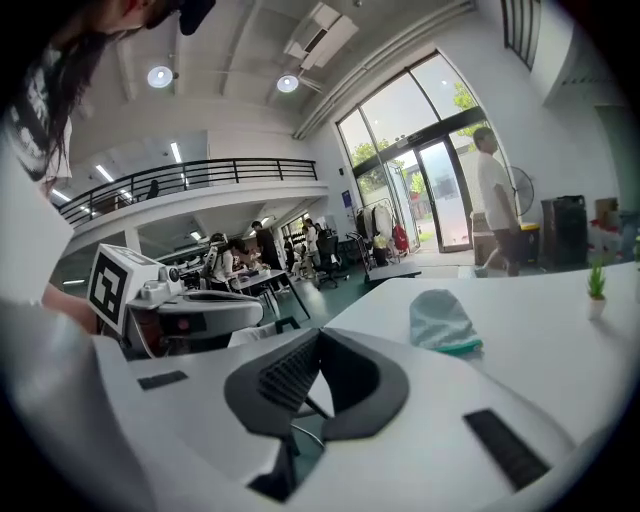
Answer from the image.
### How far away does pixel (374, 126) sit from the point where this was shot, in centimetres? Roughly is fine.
301 centimetres

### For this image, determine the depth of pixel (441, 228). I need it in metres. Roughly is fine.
2.73 metres

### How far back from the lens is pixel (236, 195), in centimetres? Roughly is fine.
316 centimetres

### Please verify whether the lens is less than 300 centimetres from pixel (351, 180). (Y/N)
N

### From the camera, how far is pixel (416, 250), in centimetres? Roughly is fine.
353 centimetres

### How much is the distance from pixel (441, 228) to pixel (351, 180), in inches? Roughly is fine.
101 inches

